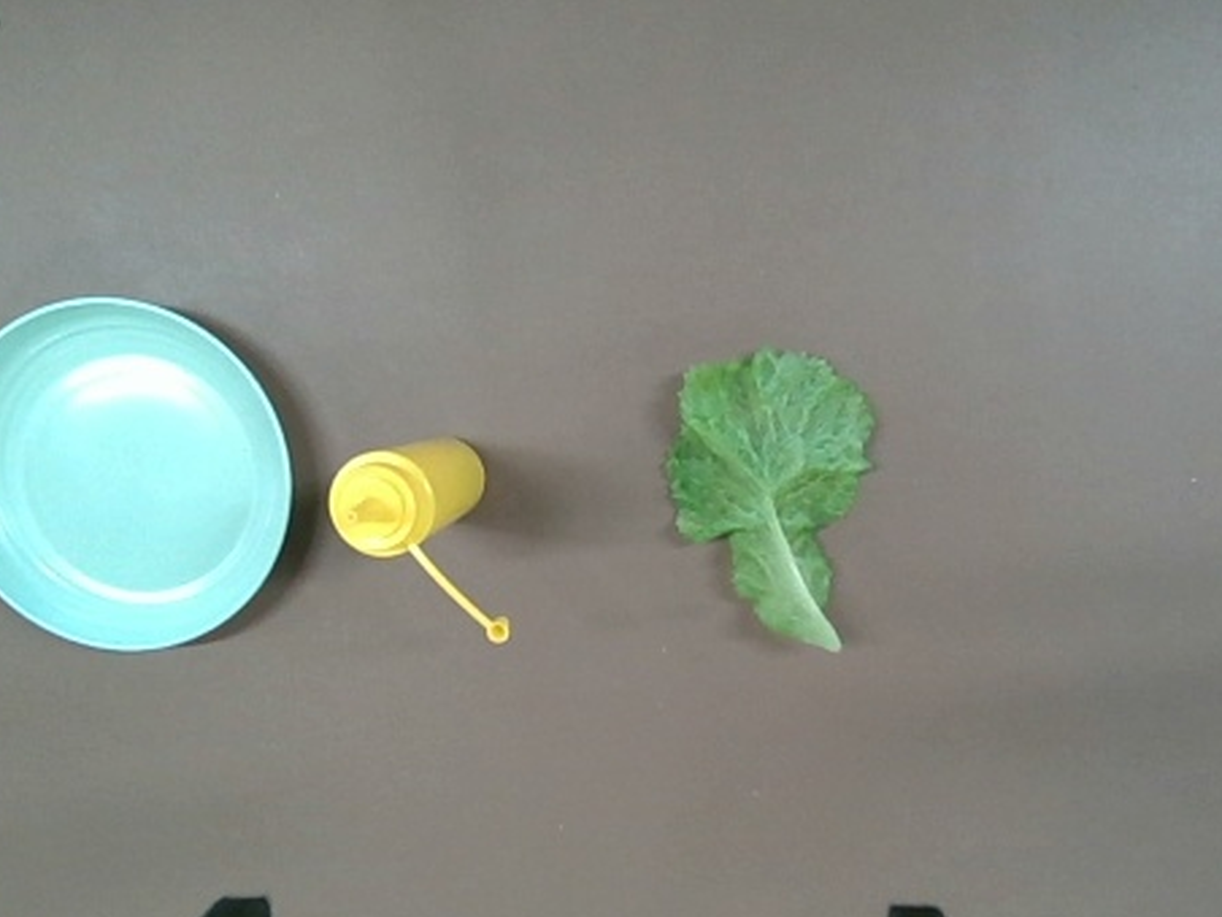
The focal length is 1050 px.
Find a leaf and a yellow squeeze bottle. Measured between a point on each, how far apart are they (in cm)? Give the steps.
Leaf: pixel (769, 455), depth ≈ 58.5 cm
Yellow squeeze bottle: pixel (396, 496), depth ≈ 45.8 cm
Difference in the image plane ≈ 17.9 cm
Depth difference = 58.5 − 45.8 = 12.7 cm
Straight-line distance = √(difference in the image plane² + depth difference²) = √(17.9² + 12.7²) = 21.9 cm
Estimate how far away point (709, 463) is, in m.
0.59
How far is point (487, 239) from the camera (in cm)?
58.4
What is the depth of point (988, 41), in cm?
56.3
